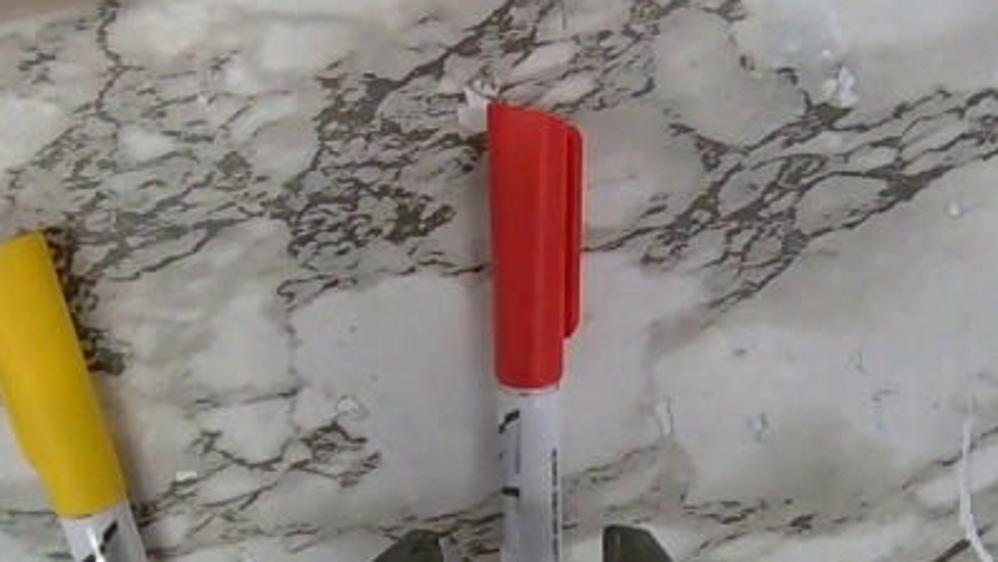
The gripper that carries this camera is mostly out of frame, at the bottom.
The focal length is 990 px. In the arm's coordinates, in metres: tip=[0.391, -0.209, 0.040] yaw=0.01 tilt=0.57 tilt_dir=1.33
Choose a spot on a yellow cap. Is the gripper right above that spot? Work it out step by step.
Yellow cap: at (8, 286)
Spot straight below the gripper: (509, 508)
Offset right in the image ≈ -0.069 m
Offset up in the image ≈ 0.040 m
Image right, in the arm's axes = (cos(yaw), sin(yaw)) = (cos(0.01), sin(0.01)) = (1.000, 0.010)
Image up, in the arm's axes = (-sin(yaw), cos(yaw)) = (-0.010, 1.000)
Move = offset right × image right + offset up × image up = -0.069 × (1.000, 0.010) + 0.040 × (-0.010, 1.000) = (-0.069, 0.039) m
Goal = tip + move = (0.391, -0.209) + (-0.069, 0.039) = (0.322, -0.170) m
Length of the move = √((-0.069)² + 0.039²) = 0.079 m
Lined up (within 0.02 m)? 0.079 ≥ 0.02, so no
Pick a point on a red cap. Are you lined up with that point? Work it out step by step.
Red cap: at (535, 147)
Spot straight below the gripper: (509, 508)
Offset right in the image ≈ 0.005 m
Offset up in the image ≈ 0.058 m
Image right, in the arm's axes = (cos(yaw), sin(yaw)) = (cos(0.01), sin(0.01)) = (1.000, 0.010)
Image up, in the arm's axes = (-sin(yaw), cos(yaw)) = (-0.010, 1.000)
Move = offset right × image right + offset up × image up = 0.005 × (1.000, 0.010) + 0.058 × (-0.010, 1.000) = (0.004, 0.058) m
Goal = tip + move = (0.391, -0.209) + (0.004, 0.058) = (0.395, -0.151) m
Length of the move = √(0.004² + 0.058²) = 0.058 m
Lined up (within 0.02 m)? 0.058 ≥ 0.02, so no
